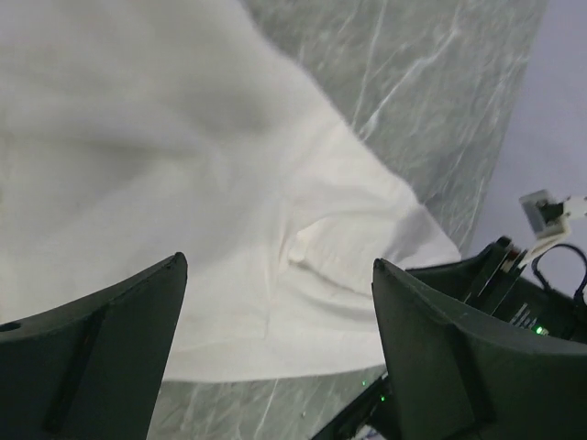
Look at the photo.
- Figure out whether the cloth @ (161, 133) lies left or right of the hand.
= left
- Suppose you drive the end effector forward by 3.2 centimeters. Would you still come up short of the cloth @ (161, 133)? Reply YES or NO.
= YES.
